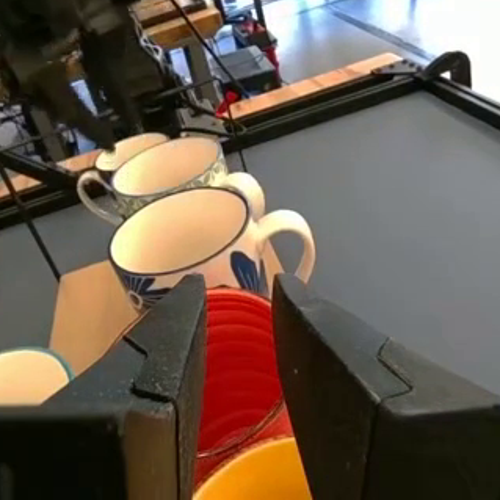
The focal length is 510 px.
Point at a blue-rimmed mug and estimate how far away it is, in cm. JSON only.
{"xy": [195, 234], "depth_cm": 31.5}
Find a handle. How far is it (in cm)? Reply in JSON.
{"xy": [282, 220], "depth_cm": 29.4}
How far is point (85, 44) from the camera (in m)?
0.338
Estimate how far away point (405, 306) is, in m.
0.396
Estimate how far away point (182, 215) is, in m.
0.320
